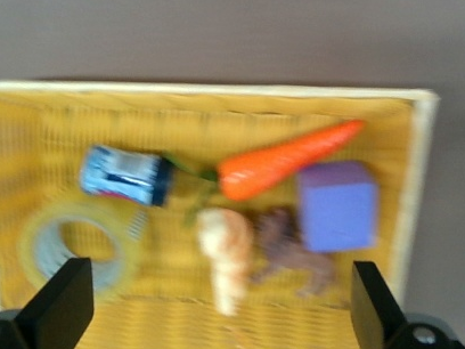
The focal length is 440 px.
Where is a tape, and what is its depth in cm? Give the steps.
Pixel: (109, 227)
Opposite edges: (22, 231), (140, 256)
Span in the image = sqrt((140 - 22)^2 + (256 - 231)^2) = 121 px
Actual span ≈ 11.1 cm
Depth = focal length * actual span / span in the image = 440 * 11.1 / 121 = 40.4 cm
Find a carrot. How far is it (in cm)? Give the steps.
Pixel: (249, 173)
Opposite edges: (219, 184), (341, 146)
Span in the image = sqrt((341 - 219)^2 + (184 - 146)^2) = 128 px
Actual span ≈ 11.9 cm
Depth = focal length * actual span / span in the image = 440 * 11.9 / 128 = 40.9 cm
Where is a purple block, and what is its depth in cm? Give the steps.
Pixel: (337, 191)
Opposite edges: (337, 162), (340, 250)
Span in the image = sqrt((340 - 337)^2 + (250 - 162)^2) = 88 px
Actual span ≈ 8.0 cm
Depth = focal length * actual span / span in the image = 440 * 8.0 / 88 = 40.0 cm
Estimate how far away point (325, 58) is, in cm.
41.9
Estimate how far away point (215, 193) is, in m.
0.44
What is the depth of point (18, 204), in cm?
42.2
